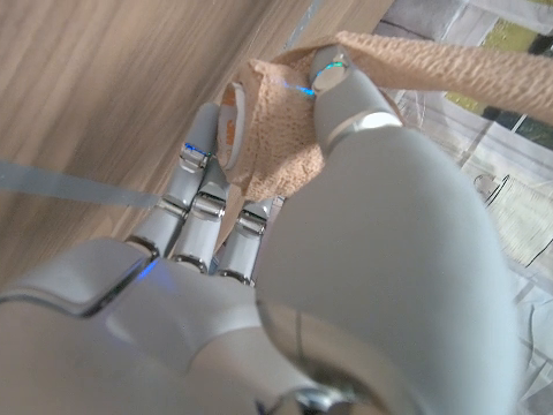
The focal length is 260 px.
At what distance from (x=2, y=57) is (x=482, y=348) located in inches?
7.86

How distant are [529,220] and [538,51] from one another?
0.275 metres

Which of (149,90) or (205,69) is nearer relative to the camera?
(149,90)

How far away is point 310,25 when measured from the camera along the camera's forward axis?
34.7 centimetres

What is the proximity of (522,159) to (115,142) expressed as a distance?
64.6 centimetres

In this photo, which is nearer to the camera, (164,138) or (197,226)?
(197,226)

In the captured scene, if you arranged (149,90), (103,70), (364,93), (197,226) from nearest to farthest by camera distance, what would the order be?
(364,93) → (197,226) → (103,70) → (149,90)

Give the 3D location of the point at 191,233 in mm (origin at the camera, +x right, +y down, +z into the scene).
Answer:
(-39, 11, 112)

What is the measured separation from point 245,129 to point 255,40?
8.39 inches

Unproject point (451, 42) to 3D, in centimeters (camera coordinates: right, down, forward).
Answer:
(33.3, -29.5, 55.4)

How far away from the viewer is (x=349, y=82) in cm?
8.8

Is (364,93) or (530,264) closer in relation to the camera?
(364,93)

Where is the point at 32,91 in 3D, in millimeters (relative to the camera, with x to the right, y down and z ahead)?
(-136, -60, 129)

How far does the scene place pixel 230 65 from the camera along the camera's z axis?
0.848 ft

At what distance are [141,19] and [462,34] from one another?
61.8cm

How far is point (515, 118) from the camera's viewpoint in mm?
521

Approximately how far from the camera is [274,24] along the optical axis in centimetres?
28.3

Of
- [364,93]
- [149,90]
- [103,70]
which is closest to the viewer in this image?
[364,93]

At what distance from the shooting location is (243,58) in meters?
0.270

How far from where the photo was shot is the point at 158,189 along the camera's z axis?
27.4 cm

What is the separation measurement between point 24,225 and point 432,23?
716 millimetres

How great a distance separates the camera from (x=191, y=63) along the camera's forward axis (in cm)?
21.5

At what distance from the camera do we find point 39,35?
12.0cm
